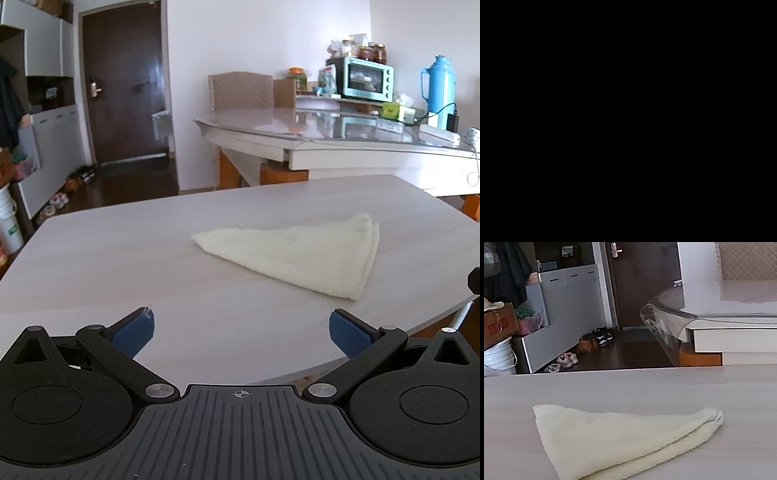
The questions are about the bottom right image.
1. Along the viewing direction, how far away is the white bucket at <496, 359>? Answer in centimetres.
207.4cm
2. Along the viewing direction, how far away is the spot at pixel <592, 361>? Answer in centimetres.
281.1cm
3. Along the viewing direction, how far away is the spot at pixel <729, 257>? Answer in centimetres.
161.8cm
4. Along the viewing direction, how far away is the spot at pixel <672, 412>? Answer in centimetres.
37.5cm
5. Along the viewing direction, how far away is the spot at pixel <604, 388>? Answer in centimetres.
48.9cm
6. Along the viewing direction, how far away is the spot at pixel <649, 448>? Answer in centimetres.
28.8cm
